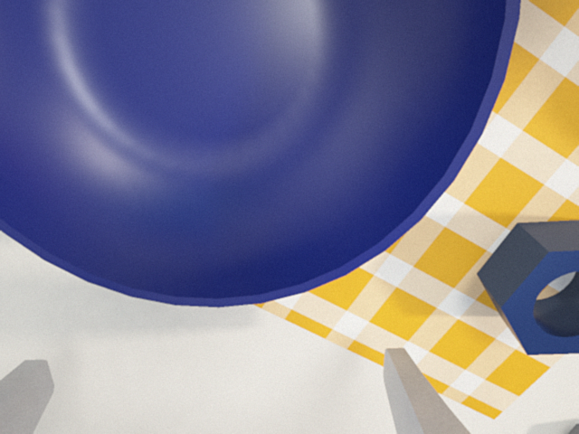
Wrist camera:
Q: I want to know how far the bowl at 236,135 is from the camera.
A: 5.1 in.
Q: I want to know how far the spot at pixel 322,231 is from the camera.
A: 4.9 in.
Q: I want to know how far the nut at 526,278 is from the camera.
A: 5.0 in.
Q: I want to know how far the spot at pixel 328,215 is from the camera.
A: 4.9 in.
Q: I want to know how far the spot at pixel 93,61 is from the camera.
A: 4.8 in.
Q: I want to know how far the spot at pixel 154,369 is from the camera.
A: 6.8 in.
